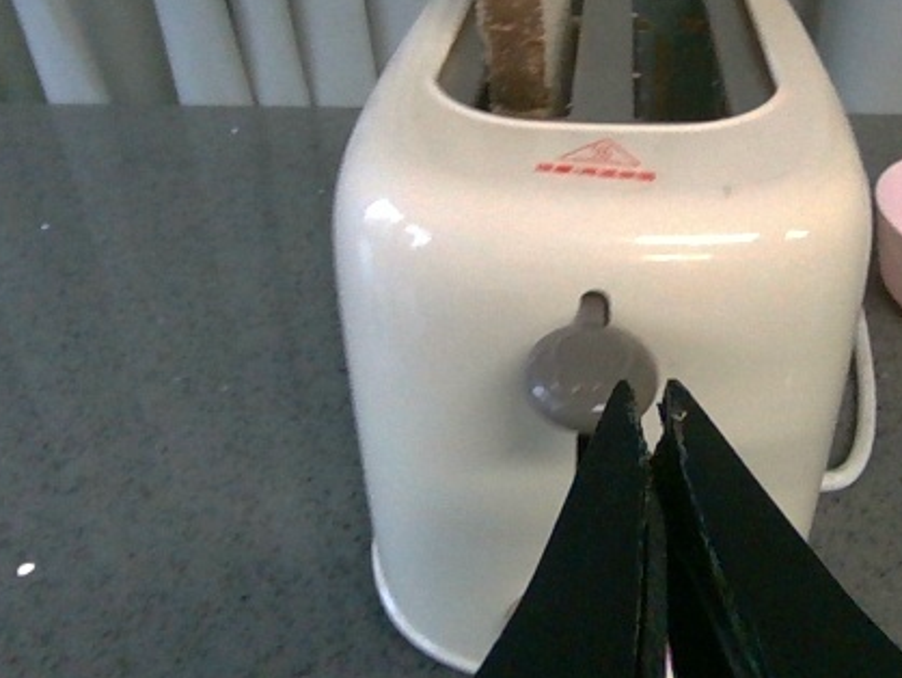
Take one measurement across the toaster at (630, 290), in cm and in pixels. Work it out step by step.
True size ≈ 11.7 cm
Edge pixels: (344, 328), (868, 260)
Size in the image = √((868 - 344)² + (328 - 260)²) = 528 px
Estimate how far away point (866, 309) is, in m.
0.402
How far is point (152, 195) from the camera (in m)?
0.495
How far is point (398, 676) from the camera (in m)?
0.250
